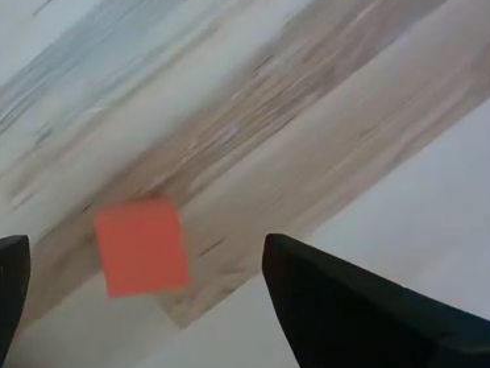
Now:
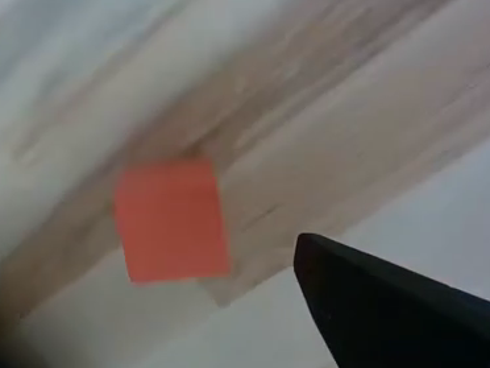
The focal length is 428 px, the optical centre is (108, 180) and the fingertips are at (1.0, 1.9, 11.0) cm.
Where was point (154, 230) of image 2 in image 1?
[130, 249]
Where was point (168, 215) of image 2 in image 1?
[140, 237]
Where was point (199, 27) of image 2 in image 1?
[163, 96]
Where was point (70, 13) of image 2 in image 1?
[64, 83]
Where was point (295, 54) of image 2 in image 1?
[234, 119]
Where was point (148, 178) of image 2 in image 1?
[121, 213]
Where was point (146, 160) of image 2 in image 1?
[118, 200]
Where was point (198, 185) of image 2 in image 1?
[165, 216]
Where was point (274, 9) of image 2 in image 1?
[220, 85]
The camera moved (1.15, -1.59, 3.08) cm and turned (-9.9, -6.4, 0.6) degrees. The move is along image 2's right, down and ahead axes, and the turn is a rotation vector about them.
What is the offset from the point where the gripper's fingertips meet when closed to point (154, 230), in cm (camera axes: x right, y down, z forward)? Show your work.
In image 1: (130, 249)
Lens distortion: small
Without the rotation = (130, 249) rotated by (9.9, 6.4, -0.6) degrees = (178, 174)
Disparity in y = 174 - 230 = -56 px
Pixels from centre = 174 - 180 = -6 px
Depth = (focal length × move down - pixels from centre × move ahead) / disparity = (428 × (-1.59) - (-6) × 3.08) / (-56) = (-680.52 - (-18.48)) / (-56) = -662.04 / (-56) = 11.8 cm
Right of the camera = (x - centre x) × depth / focal length = (154 - 108) × 11.8 / 428 = 1.3 cm
Down from the camera = (y - centre y) × depth / focal length = (230 - 180) × 11.8 / 428 = 1.4 cm
Offset = (right, down, depth) - fingertips = (1.3, 1.4, 11.8) - (1.0, 1.9, 11.0) = (0.3, -0.5, 0.8) cm
Is that point where the fingertips would close? maybe
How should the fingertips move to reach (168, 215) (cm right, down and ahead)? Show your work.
In image 1: (140, 237)
Lens distortion: small
Without the rotation = (140, 237) rotated by (9.9, 6.4, -0.6) degrees = (189, 162)
Disparity in y = 162 - 215 = -53 px
Pixels from centre = 162 - 180 = -18 px
Depth = (focal length × move down - pixels from centre × move ahead) / disparity = (428 × (-1.59) - (-18) × 3.08) / (-53) = (-680.52 - (-55.44)) / (-53) = -625.08 / (-53) = 11.8 cm
Right of the camera = (x - centre x) × depth / focal length = (168 - 108) × 11.8 / 428 = 1.7 cm
Down from the camera = (y - centre y) × depth / focal length = (215 - 180) × 11.8 / 428 = 1.0 cm
Offset = (right, down, depth) - fingertips = (1.7, 1.0, 11.8) - (1.0, 1.9, 11.0) = (0.7, -0.9, 0.8) cm
Is that point where the fingertips would close? maybe
